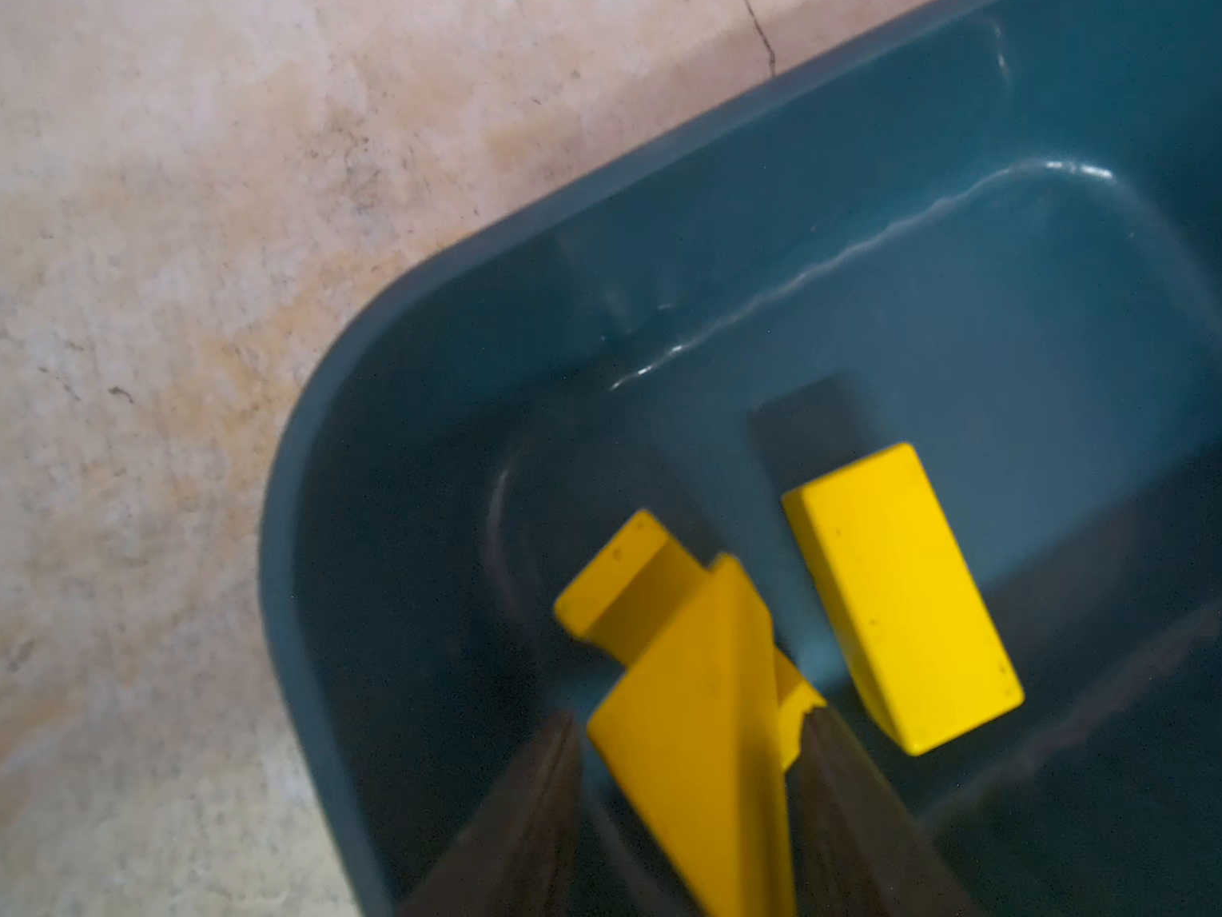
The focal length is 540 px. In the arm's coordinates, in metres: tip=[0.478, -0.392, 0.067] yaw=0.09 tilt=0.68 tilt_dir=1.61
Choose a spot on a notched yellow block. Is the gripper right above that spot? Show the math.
Notched yellow block: pixel (623, 590)
Spot straight below the gripper: (685, 737)
Gap right in the image: about -0.012 m
Gap up in the image: about 0.022 m
Image right, in the arm's axes = (cos(yaw), sin(yaw)) = (cos(0.09), sin(0.09)) = (0.996, 0.090)
Image up, in the arm's axes = (-sin(yaw), cos(yaw)) = (-0.090, 0.996)
Move = gap right * image right + gap up * image up = -0.012 * (0.996, 0.090) + 0.022 * (-0.090, 0.996) = (-0.014, 0.021) m
Target = tip + move = (0.478, -0.392) + (-0.014, 0.021) = (0.464, -0.371) m
Distance to move = sqrt((-0.014)^2 + 0.021^2) = 0.025 m
Lined up (within 0.02 m)? 0.025 >= 0.02, so no
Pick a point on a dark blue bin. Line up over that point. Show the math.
Dark blue bin: pixel (491, 240)
Spot straight below the gripper: (685, 737)
Gap right in the image: about -0.032 m
Gap up in the image: about 0.078 m
Image right, in the arm's axes = (cos(yaw), sin(yaw)) = (cos(0.09), sin(0.09)) = (0.996, 0.090)
Image up, in the arm's axes = (-sin(yaw), cos(yaw)) = (-0.090, 0.996)
Move = gap right * image right + gap up * image up = -0.032 * (0.996, 0.090) + 0.078 * (-0.090, 0.996) = (-0.039, 0.075) m
Target = tip + move = (0.478, -0.392) + (-0.039, 0.075) = (0.439, -0.317) m
Distance to move = sqrt((-0.039)^2 + 0.075^2) = 0.085 m
Lined up to begin with (within 0.02 m)? 0.085 >= 0.02, so no
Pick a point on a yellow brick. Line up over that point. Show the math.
Yellow brick: pixel (901, 598)
Spot straight below the gripper: (685, 737)
Gap right in the image: about 0.049 m
Gap up in the image: about 0.021 m
Image right, in the arm's axes = (cos(yaw), sin(yaw)) = (cos(0.09), sin(0.09)) = (0.996, 0.090)
Image up, in the arm's axes = (-sin(yaw), cos(yaw)) = (-0.090, 0.996)
Move = gap right * image right + gap up * image up = 0.049 * (0.996, 0.090) + 0.021 * (-0.090, 0.996) = (0.047, 0.025) m
Target = tip + move = (0.478, -0.392) + (0.047, 0.025) = (0.525, -0.367) m
Distance to move = sqrt(0.047^2 + 0.025^2) = 0.053 m
Lined up to begin with (within 0.02 m)? 0.053 >= 0.02, so no
